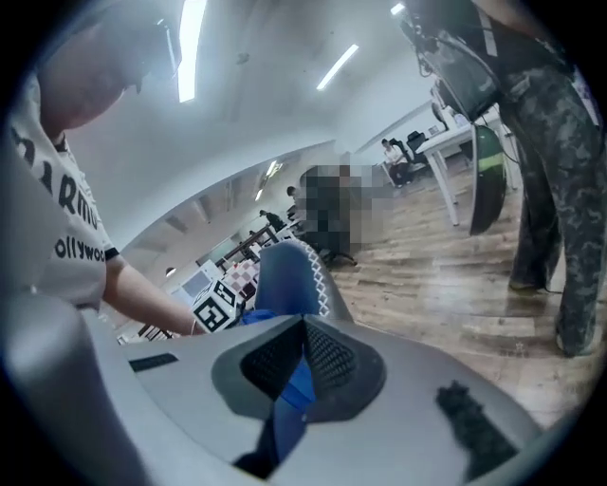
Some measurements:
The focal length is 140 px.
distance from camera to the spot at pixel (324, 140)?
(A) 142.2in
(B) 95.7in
(A) 142.2in
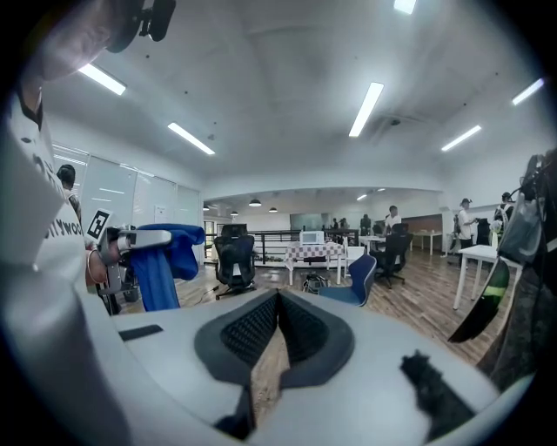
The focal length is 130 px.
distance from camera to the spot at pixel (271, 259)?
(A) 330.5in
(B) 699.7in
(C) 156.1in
(C) 156.1in
